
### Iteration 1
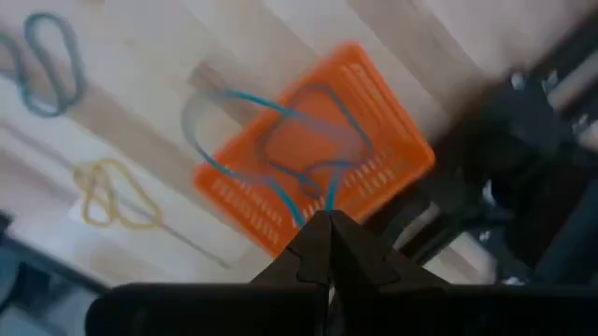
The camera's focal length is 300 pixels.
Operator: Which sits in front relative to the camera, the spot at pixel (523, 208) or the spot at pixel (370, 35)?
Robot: The spot at pixel (523, 208)
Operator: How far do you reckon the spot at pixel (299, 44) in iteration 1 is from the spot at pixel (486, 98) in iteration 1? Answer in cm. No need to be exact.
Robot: Around 16cm

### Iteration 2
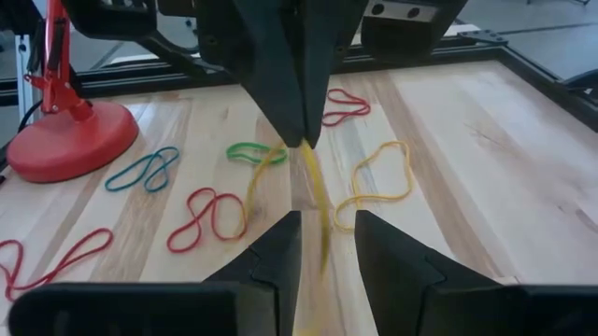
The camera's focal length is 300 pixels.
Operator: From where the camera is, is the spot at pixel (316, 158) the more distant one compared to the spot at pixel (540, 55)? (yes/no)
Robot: No
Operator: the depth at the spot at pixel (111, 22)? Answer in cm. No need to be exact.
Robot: Around 14cm
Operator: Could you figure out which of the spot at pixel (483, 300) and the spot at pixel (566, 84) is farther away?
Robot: The spot at pixel (566, 84)
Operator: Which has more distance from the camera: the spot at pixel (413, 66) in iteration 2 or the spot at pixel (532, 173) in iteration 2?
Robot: The spot at pixel (413, 66) in iteration 2

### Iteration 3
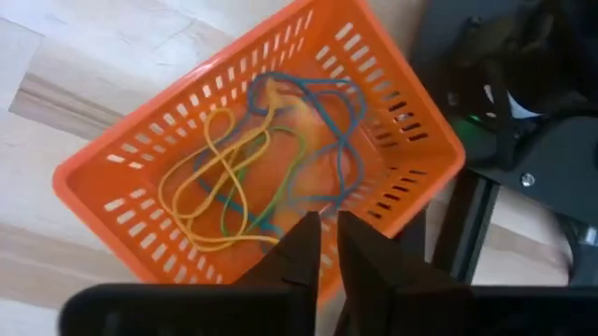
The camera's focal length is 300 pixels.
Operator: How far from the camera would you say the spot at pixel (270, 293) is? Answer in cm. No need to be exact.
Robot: Around 4cm
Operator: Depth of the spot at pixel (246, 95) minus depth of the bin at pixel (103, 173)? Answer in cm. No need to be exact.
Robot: Around 5cm
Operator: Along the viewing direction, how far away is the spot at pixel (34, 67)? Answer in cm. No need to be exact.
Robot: Around 16cm

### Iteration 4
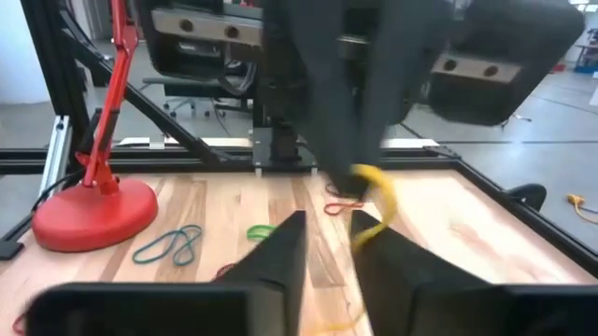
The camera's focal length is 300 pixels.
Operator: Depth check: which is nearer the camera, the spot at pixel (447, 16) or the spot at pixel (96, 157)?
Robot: The spot at pixel (447, 16)
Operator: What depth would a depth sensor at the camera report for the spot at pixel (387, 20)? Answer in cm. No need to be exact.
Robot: Around 11cm
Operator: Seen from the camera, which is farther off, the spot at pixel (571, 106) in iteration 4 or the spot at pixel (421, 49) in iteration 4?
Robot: The spot at pixel (571, 106) in iteration 4

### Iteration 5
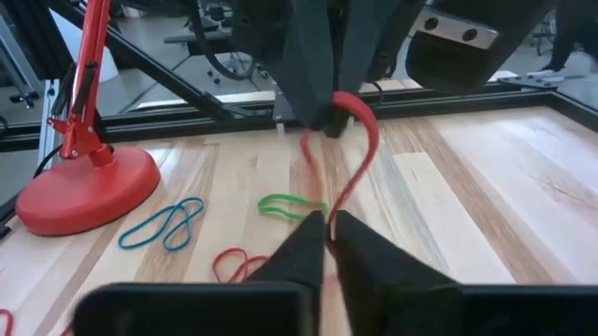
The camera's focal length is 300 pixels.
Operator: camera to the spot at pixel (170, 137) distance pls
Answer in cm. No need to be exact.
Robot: Around 48cm
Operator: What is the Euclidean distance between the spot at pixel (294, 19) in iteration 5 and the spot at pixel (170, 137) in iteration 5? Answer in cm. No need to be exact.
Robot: Around 45cm
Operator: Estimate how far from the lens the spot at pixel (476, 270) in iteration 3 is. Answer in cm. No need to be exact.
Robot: Around 23cm
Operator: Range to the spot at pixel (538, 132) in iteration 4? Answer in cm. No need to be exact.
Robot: Around 348cm
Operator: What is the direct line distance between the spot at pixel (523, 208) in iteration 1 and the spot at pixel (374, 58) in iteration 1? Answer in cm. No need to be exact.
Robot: Around 16cm
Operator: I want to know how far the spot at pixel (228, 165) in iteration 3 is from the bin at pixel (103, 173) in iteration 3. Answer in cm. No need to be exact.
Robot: Around 6cm
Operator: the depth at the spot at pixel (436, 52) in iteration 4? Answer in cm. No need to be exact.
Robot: Around 12cm
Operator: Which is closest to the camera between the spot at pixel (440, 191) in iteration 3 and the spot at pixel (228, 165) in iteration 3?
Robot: The spot at pixel (228, 165) in iteration 3
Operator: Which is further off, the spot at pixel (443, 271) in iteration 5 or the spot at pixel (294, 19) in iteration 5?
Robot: The spot at pixel (443, 271) in iteration 5
